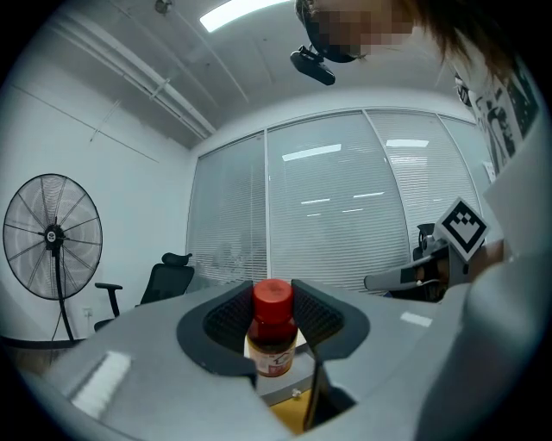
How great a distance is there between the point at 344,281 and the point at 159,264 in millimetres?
1734

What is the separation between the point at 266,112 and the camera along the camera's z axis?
141.5 centimetres

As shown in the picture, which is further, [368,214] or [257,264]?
[257,264]

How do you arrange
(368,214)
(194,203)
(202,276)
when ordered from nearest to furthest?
(368,214)
(202,276)
(194,203)

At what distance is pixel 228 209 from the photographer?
129.6 cm

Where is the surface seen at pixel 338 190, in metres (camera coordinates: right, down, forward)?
(0.516, -0.241, 0.977)

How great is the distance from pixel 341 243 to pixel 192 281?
5.236 ft

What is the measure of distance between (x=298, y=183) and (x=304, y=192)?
10.4 cm

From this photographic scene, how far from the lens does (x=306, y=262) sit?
956 millimetres

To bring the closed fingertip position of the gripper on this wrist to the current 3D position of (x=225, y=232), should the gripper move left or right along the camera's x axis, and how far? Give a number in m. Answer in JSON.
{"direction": "left", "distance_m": 0.500}

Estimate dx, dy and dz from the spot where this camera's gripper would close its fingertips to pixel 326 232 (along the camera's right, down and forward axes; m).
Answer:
(0.387, 0.036, 0.843)

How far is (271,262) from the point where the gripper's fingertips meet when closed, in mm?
967

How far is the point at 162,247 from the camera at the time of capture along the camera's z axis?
1.20 m

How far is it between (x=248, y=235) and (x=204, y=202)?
74.5cm

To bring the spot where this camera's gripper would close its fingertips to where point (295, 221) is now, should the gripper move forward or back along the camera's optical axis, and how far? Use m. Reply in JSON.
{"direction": "forward", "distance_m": 0.939}

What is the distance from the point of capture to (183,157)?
5.337 ft

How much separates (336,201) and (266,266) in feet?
2.58

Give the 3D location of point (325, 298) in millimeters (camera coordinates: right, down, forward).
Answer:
(30, 46, 67)

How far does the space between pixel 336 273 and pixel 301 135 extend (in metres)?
1.32

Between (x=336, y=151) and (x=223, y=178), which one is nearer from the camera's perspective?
(x=336, y=151)

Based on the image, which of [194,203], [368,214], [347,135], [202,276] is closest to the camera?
[368,214]

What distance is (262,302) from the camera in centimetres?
8.6

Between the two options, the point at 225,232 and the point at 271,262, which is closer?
the point at 271,262

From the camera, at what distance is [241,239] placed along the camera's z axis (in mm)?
1182

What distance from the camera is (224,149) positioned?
60.04 inches

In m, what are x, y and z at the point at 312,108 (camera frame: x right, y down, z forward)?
(0.442, -1.314, 1.207)

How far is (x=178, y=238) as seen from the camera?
1.40 m
